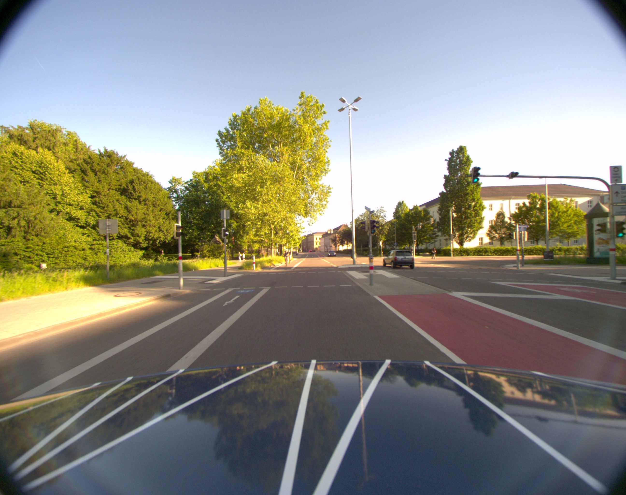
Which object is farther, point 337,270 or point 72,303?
point 337,270

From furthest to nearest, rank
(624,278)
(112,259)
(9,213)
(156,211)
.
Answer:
(156,211) > (112,259) > (9,213) > (624,278)

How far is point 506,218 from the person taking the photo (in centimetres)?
4289

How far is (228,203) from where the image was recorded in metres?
59.3

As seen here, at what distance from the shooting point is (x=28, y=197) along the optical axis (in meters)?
19.3

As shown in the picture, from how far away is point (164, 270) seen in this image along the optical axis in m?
16.1

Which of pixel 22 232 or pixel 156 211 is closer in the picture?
pixel 22 232

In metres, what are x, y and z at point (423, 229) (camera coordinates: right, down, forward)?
(24.15, -4.50, 48.33)

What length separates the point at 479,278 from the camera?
1163 centimetres

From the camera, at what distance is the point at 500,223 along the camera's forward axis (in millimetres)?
42058

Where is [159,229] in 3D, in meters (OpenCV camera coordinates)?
(-21.54, -2.79, 30.57)

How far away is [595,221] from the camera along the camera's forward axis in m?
19.0

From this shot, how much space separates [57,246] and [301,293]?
2589 centimetres

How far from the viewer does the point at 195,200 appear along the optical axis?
46.7 m

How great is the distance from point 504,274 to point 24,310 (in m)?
21.8

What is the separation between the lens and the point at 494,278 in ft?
38.5

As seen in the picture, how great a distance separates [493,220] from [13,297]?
7106cm

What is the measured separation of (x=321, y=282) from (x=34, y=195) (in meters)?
26.6

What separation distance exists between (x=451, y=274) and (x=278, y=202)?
2358 centimetres

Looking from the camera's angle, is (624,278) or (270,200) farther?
(270,200)

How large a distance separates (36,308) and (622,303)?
17.8m

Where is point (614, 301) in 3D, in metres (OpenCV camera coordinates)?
(9.19, 1.56, 6.72)

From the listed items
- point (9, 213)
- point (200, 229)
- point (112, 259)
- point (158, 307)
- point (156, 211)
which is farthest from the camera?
point (200, 229)
